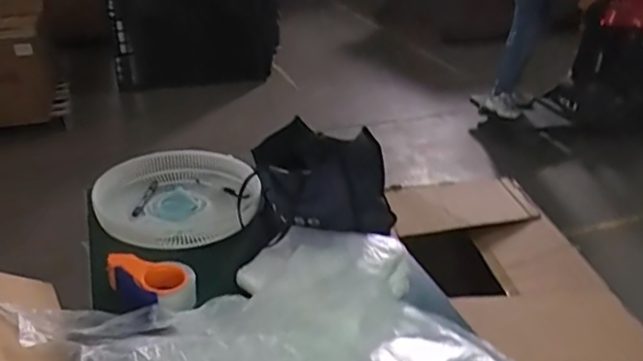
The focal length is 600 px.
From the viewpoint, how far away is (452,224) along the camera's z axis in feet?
5.888

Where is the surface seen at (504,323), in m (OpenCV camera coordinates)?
(0.516, 0.404, 1.689)

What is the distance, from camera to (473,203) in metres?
1.865

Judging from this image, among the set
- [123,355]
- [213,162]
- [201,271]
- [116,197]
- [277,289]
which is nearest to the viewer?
[123,355]

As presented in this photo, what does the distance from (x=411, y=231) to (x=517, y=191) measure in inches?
16.89

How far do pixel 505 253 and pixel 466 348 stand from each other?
0.842m

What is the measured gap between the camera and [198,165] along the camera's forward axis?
1449 mm

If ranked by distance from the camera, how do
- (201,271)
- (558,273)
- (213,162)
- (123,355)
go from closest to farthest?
(123,355), (201,271), (213,162), (558,273)

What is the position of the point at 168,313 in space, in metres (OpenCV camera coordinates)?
(-0.247, 0.215, 0.967)

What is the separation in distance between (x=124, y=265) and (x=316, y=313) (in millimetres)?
361

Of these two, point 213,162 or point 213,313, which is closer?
point 213,313

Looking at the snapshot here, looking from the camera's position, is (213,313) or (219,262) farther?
(219,262)

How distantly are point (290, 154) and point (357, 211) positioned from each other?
0.597ft

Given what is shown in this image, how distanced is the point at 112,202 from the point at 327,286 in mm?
559

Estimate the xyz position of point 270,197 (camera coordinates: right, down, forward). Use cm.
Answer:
(-10.4, 3.5, 122.5)

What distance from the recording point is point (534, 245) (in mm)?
1712

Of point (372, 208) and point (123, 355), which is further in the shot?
point (372, 208)

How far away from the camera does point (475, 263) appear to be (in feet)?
5.737

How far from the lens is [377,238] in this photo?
109.6cm

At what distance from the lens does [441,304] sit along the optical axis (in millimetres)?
1078

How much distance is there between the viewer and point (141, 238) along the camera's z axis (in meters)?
1.242

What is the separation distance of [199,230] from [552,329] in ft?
3.311

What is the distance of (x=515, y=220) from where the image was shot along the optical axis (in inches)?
71.06
